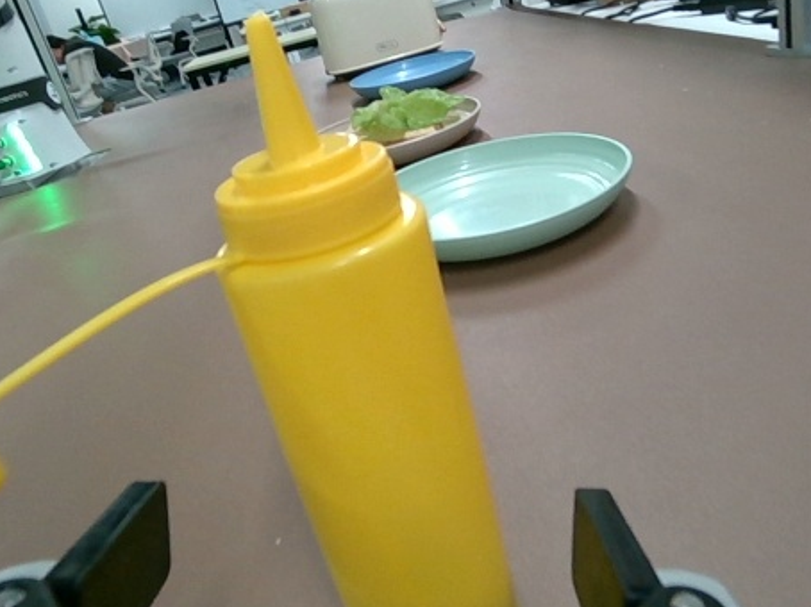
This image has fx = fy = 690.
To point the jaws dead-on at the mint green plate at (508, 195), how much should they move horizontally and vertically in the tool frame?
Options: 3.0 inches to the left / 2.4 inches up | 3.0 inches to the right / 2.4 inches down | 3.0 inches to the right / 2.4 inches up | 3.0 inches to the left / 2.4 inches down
3.0 inches to the right / 2.4 inches up
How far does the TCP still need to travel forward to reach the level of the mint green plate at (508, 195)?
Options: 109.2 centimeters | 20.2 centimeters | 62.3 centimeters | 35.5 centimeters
35.5 centimeters
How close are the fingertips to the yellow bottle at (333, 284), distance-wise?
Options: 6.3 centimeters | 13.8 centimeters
6.3 centimeters
